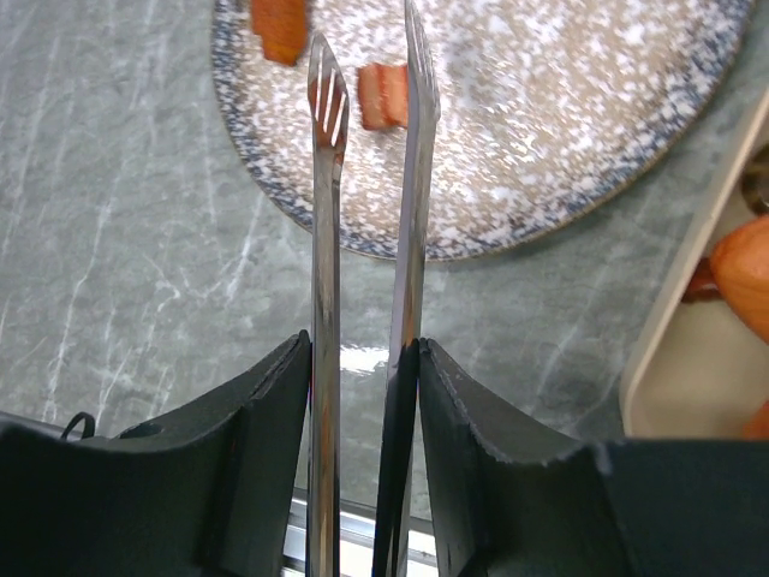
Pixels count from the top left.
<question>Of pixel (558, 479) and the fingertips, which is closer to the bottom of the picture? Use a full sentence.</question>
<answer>Pixel (558, 479) is nearer the bottom of the picture than the fingertips.</answer>
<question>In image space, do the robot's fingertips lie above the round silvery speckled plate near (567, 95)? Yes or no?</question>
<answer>No.</answer>
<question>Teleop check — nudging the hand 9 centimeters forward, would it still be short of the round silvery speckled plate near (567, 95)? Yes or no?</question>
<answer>Yes</answer>
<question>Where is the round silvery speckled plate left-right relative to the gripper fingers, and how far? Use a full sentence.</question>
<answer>The side offset from the fingertips to the round silvery speckled plate works out to 9.2 centimeters right.</answer>
